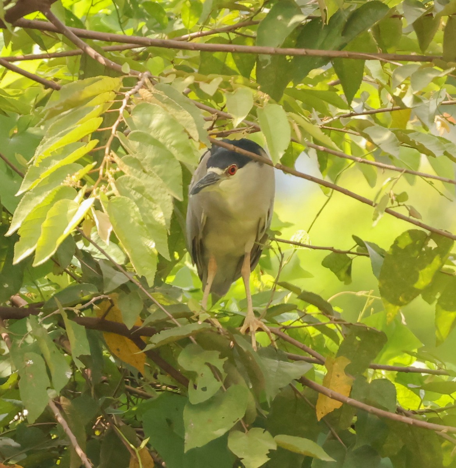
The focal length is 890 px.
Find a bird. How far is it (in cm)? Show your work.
Pixel: (229, 220)
Endpoints: (233, 140), (254, 348)
Size in the image = sqrt((254 - 233)^2 + (348 - 140)^2) = 209 px
Real size ≈ 45.0 cm
Depth = focal length * real size / size in the image = 890 * 45.0 / 209 = 191.6 cm
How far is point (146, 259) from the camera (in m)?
0.931
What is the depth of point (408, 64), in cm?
122.2
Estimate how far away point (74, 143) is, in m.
0.974
